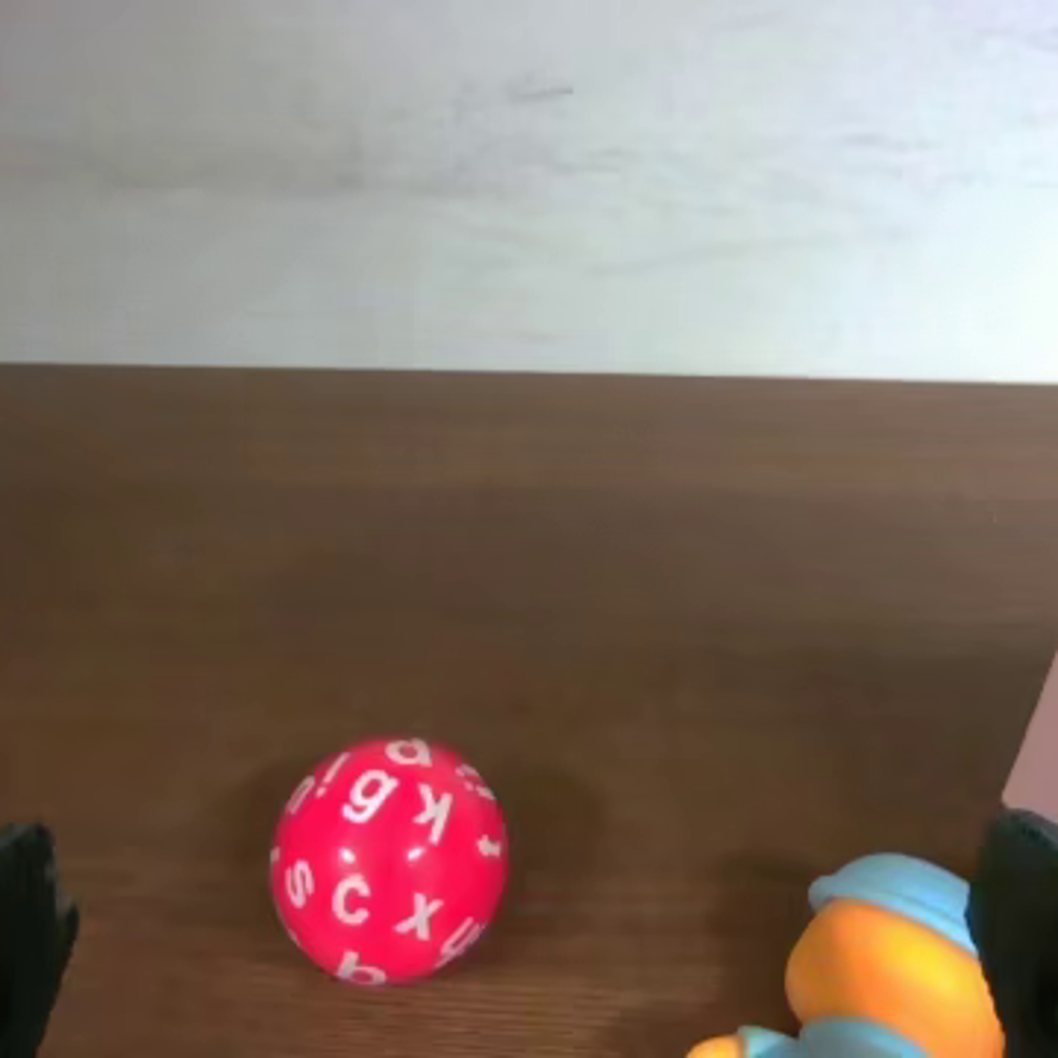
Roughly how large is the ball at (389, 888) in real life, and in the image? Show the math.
Actual size ≈ 6.1 cm
Opposite edges: (389, 739), (389, 983)
Size in pixels = 983 - 739 = 244 px
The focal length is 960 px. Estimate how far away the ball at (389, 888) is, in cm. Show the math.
Distance = focal length * actual size / size in pixels = 960 * 6.1 / 244 = 24.0 cm
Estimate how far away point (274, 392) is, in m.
0.60
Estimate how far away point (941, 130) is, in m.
0.54
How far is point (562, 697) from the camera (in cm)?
36.2
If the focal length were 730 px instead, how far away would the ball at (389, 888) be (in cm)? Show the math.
Distance = focal length * actual size / size in pixels = 730 * 6.1 / 244 = 18.2 cm
